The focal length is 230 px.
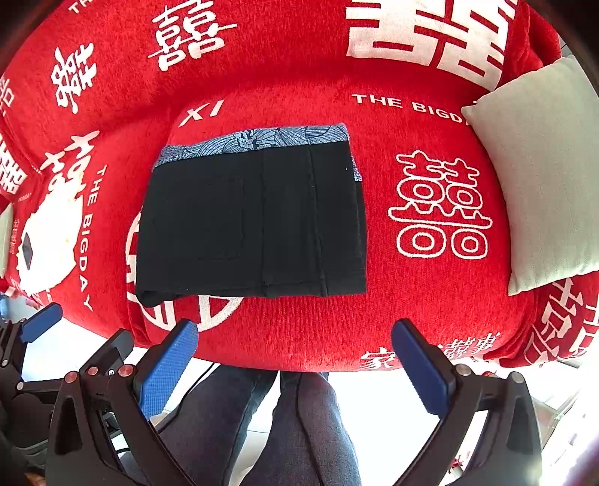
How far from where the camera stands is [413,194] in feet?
0.969

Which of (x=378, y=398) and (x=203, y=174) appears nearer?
(x=203, y=174)

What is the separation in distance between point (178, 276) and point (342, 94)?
0.400 metres

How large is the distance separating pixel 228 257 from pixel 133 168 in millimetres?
355

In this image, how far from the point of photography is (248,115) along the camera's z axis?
358 mm

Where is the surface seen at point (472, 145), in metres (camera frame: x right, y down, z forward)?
(0.342, -0.211, 0.307)

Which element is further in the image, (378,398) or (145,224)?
(378,398)

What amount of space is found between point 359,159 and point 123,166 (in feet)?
1.598

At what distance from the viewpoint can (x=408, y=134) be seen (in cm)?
31.3

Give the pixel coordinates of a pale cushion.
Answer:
(539,175)

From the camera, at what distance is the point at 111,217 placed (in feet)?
1.185

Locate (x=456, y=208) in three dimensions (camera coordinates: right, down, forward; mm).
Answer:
(250, -71, 287)

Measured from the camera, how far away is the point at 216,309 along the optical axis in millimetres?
328

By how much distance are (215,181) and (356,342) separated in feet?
0.937

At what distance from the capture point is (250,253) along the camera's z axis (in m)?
0.261

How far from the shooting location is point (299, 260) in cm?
25.7

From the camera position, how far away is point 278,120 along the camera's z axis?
34.8cm
